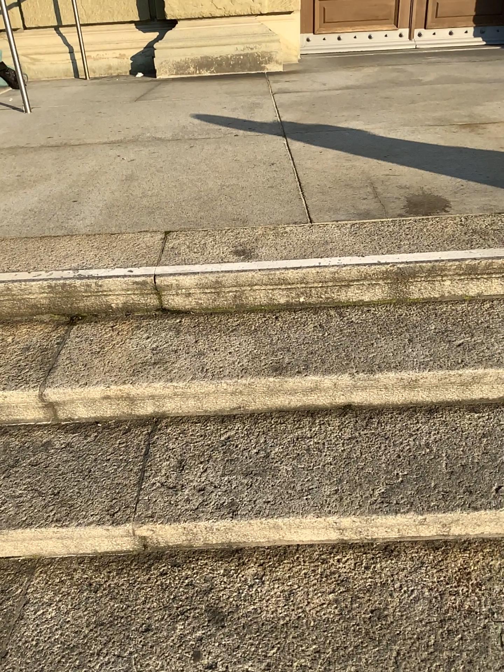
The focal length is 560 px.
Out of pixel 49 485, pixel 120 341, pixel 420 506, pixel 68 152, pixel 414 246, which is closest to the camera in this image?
pixel 420 506

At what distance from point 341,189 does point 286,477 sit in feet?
4.19

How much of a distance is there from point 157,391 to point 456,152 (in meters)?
1.93

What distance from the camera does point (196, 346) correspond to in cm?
149

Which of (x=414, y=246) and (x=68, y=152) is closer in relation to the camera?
(x=414, y=246)

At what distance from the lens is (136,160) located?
8.85ft

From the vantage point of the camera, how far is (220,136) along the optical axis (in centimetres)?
306

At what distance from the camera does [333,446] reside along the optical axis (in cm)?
134

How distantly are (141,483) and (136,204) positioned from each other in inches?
46.7

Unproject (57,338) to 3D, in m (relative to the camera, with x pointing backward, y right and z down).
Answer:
(-1.56, -0.54, 0.03)

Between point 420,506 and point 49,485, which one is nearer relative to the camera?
point 420,506

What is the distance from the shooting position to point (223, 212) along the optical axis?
199 centimetres

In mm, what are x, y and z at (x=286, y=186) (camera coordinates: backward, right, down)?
(-2215, 140, -566)

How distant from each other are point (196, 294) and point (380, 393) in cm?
58

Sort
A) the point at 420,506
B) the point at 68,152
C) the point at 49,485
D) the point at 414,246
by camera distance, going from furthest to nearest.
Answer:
1. the point at 68,152
2. the point at 414,246
3. the point at 49,485
4. the point at 420,506

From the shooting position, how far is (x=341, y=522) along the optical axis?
117 cm

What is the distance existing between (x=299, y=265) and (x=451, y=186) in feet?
2.97

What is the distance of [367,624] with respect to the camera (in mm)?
1097

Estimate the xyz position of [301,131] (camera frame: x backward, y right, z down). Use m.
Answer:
(-3.06, 0.28, -1.09)

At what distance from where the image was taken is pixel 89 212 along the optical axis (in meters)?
2.05

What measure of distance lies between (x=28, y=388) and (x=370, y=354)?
34.0 inches

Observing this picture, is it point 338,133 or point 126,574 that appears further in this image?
point 338,133

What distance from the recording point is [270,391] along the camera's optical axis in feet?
4.56
